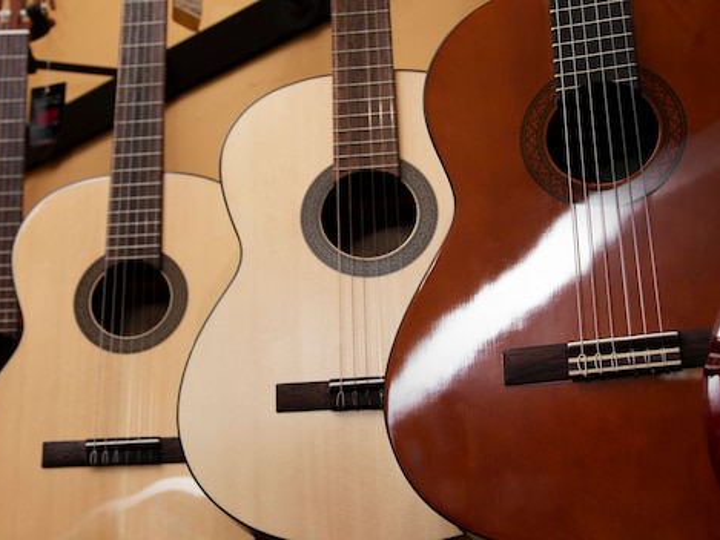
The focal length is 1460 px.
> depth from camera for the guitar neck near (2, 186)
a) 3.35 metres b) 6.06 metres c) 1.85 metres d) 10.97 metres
c) 1.85 metres
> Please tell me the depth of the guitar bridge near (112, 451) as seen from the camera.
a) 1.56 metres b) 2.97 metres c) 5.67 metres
a) 1.56 metres
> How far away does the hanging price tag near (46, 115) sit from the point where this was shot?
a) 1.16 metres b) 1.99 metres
b) 1.99 metres
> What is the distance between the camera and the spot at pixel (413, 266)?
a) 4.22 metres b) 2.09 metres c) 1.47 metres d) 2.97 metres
c) 1.47 metres
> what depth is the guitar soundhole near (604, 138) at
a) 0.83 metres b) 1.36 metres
b) 1.36 metres
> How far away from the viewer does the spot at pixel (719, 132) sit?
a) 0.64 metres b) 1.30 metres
b) 1.30 metres
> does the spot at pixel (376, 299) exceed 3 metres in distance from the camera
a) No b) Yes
a) No
